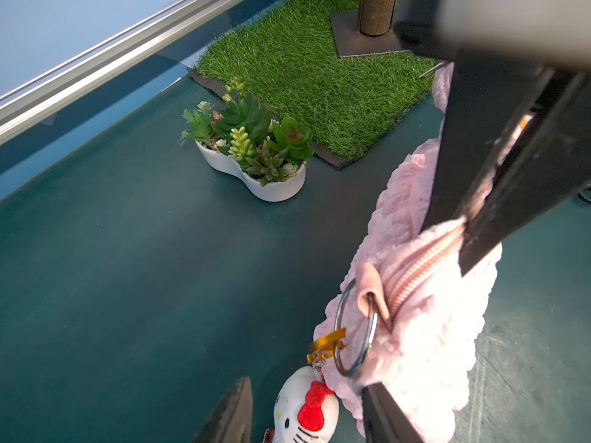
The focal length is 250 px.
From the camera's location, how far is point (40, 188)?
0.35 metres

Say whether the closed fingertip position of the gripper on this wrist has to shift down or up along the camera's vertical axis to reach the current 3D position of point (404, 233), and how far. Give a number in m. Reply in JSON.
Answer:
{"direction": "up", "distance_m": 0.051}

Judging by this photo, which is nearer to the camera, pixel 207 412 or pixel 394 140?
pixel 207 412

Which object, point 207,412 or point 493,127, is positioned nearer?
point 493,127

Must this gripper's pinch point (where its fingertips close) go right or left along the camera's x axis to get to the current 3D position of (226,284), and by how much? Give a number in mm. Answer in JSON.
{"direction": "left", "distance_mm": 78}

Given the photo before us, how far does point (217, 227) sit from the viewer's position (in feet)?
0.98

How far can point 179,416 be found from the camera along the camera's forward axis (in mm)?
213

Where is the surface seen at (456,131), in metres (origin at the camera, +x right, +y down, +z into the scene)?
(0.048, -0.025, 0.072)

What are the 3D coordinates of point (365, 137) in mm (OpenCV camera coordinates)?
(95, -106, 339)

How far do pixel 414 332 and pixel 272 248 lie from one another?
211mm

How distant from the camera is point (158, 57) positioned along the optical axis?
1.402ft

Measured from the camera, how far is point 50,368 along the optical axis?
24.3cm

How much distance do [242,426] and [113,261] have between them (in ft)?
0.94

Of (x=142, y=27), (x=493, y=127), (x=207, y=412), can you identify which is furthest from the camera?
(x=142, y=27)

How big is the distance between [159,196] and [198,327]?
170 mm

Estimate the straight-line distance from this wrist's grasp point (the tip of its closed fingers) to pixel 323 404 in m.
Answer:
0.09

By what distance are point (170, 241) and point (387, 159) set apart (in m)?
0.29

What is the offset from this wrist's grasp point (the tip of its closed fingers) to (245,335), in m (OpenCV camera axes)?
(-0.054, 0.048, 0.148)

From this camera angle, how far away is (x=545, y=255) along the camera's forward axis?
9.81 inches

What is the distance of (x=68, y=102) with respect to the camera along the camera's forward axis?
35.9cm

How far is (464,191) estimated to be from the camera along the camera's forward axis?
7.5 cm

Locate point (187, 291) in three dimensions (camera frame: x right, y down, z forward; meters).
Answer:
(-0.114, 0.070, 0.266)

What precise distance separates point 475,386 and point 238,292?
23.4 cm

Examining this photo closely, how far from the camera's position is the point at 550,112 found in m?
0.06

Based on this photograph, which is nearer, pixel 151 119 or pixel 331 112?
pixel 331 112

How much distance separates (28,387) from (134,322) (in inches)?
4.03

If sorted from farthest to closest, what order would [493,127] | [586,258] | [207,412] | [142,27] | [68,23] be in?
[142,27]
[68,23]
[586,258]
[207,412]
[493,127]
